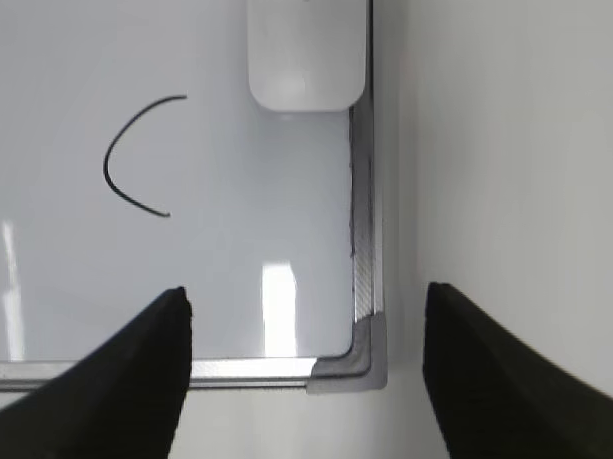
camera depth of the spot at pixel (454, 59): 28.6 cm
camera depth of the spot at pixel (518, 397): 7.4 cm
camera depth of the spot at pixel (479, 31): 28.4 cm
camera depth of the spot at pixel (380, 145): 28.7 cm
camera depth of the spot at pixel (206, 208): 28.9 cm
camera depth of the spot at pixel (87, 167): 28.9 cm
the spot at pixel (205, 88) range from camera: 28.3 cm
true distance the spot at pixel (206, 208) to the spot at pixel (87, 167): 7.3 cm
